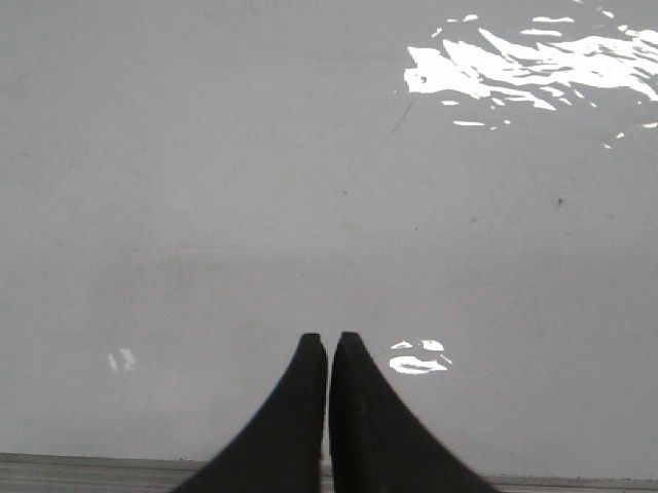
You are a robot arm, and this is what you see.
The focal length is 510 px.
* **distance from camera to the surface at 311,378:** 90 millimetres
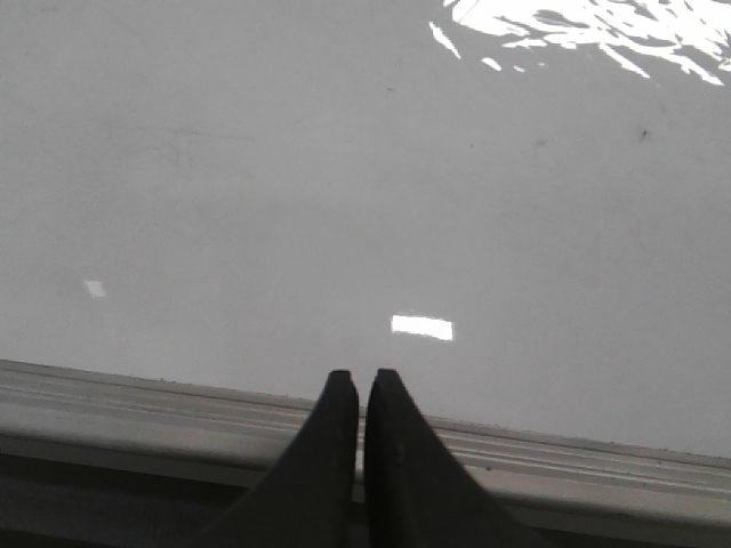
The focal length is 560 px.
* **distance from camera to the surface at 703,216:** 171 millimetres
